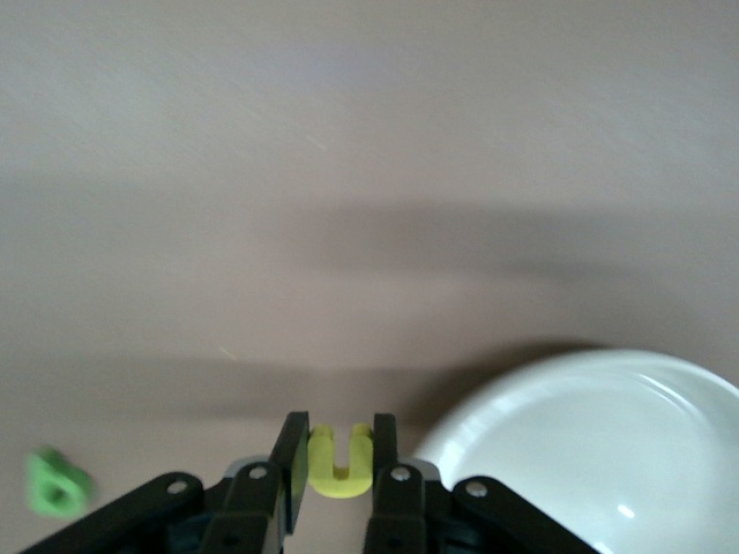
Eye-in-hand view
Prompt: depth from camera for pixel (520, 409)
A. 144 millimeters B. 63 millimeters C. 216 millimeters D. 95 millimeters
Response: C

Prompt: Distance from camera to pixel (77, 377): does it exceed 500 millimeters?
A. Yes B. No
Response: B

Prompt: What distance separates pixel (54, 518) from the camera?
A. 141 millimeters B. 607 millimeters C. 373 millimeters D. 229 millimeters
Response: D

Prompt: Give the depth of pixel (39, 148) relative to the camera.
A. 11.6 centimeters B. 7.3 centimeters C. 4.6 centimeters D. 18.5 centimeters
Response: D

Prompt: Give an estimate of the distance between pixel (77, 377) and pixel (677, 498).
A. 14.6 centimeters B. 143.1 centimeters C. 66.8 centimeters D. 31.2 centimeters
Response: D

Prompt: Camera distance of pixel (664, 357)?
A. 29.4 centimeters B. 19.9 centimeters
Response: B

